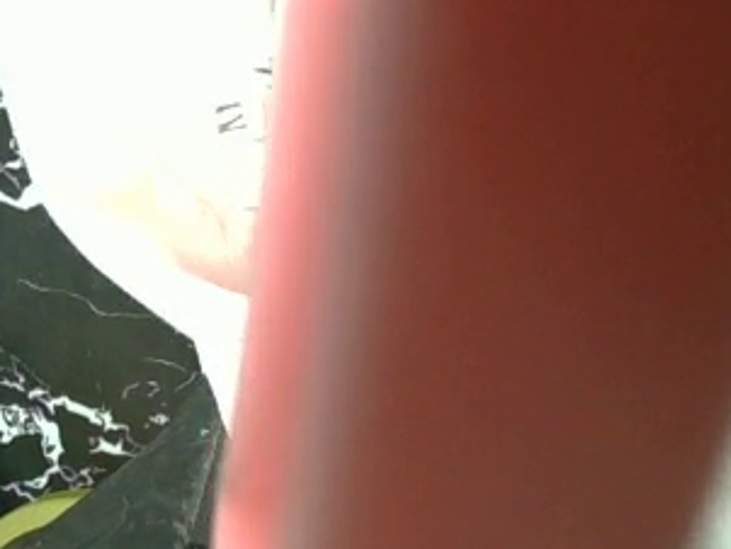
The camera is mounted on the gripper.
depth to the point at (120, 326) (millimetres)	510
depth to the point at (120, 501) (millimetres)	91
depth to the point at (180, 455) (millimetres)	108
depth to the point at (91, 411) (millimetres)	522
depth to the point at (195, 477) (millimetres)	104
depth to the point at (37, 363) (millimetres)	528
